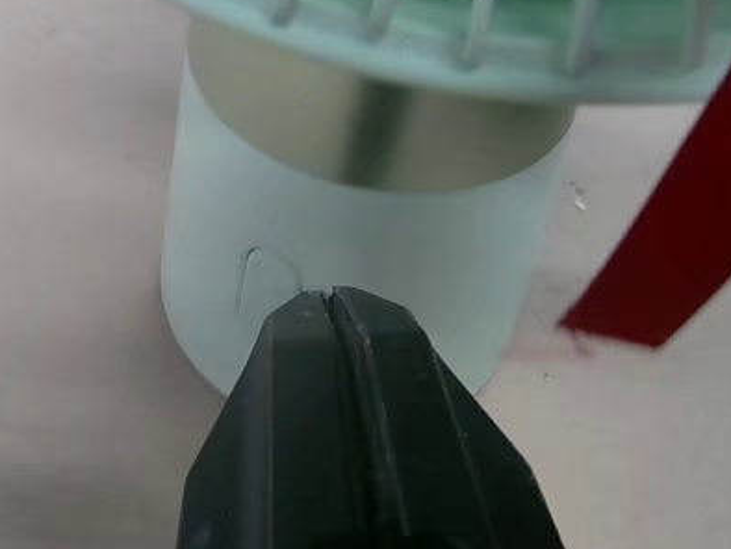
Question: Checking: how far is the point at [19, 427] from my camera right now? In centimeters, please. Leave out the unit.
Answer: 13.0

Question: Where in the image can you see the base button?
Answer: [271, 279]

